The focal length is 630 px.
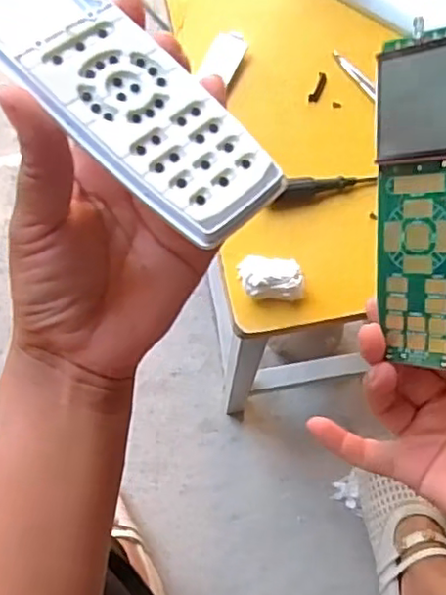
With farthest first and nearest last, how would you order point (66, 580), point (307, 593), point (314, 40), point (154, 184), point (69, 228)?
point (307, 593) → point (314, 40) → point (66, 580) → point (69, 228) → point (154, 184)

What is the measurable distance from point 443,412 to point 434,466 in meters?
0.029

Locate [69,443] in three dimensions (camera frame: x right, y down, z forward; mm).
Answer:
(-67, 64, 273)

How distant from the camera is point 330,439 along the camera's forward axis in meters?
0.361

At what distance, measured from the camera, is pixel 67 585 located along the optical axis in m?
0.276

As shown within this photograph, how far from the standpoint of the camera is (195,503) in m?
0.822

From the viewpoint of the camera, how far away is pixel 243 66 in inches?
20.31

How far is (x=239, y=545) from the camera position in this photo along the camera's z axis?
0.805 metres

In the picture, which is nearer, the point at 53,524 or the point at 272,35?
the point at 53,524

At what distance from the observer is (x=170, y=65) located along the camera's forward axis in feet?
0.763

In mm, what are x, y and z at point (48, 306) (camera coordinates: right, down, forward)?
(-72, 4, 259)

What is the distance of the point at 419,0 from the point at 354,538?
2.025ft

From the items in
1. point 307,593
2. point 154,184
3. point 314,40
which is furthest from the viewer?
point 307,593

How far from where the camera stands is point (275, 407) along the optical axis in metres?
0.848

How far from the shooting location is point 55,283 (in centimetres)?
25.3

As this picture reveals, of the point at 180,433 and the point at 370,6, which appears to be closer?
the point at 370,6

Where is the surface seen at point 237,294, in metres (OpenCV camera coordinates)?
(0.010, -0.002, 0.452)

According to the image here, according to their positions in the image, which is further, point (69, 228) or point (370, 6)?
point (370, 6)

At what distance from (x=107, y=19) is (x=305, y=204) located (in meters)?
0.264

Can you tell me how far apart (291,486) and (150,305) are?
60.7 centimetres

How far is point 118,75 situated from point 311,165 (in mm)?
281

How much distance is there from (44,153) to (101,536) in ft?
0.577

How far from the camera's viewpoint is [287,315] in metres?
0.448
